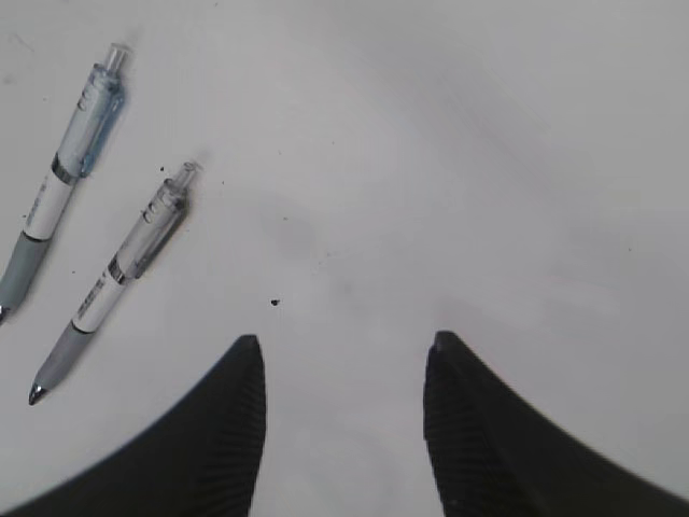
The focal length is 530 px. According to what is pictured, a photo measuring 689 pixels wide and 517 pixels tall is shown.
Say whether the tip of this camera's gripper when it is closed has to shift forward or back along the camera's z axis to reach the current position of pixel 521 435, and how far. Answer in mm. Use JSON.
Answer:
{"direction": "back", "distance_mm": 43}

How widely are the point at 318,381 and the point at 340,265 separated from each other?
0.057m

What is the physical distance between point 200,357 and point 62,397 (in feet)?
0.262

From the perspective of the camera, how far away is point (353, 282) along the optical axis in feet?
0.759

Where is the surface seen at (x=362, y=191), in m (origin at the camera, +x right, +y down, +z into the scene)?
(0.007, -0.020, 0.222)

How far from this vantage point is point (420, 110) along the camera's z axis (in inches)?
8.35

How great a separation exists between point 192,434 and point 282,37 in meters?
0.176

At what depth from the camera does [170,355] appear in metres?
0.254

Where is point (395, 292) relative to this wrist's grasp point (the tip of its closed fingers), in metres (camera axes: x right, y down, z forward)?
(0.022, -0.002, 0.108)

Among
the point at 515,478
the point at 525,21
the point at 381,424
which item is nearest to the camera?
the point at 515,478

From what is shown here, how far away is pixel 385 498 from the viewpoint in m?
0.251

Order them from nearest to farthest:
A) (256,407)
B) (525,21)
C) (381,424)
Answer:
(256,407) < (525,21) < (381,424)

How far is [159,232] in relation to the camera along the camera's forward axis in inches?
9.17

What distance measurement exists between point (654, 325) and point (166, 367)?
0.216 metres

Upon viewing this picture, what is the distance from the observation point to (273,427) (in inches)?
9.95

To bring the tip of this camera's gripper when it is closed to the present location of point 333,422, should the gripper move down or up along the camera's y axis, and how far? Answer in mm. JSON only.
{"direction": "down", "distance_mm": 61}

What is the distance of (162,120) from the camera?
230 mm

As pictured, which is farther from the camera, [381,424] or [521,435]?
[381,424]

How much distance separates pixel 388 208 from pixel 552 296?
0.077 meters

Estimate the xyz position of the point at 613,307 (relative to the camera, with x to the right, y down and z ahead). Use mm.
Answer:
(108, 28, 215)

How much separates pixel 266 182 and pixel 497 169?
97 millimetres

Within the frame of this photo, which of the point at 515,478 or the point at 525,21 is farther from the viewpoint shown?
the point at 525,21

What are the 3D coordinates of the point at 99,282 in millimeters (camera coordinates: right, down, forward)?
(-112, 20, 241)

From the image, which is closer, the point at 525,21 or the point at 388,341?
the point at 525,21

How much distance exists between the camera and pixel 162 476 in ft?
0.221

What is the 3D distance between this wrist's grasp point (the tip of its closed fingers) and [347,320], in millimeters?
115

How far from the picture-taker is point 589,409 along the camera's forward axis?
22.6 cm
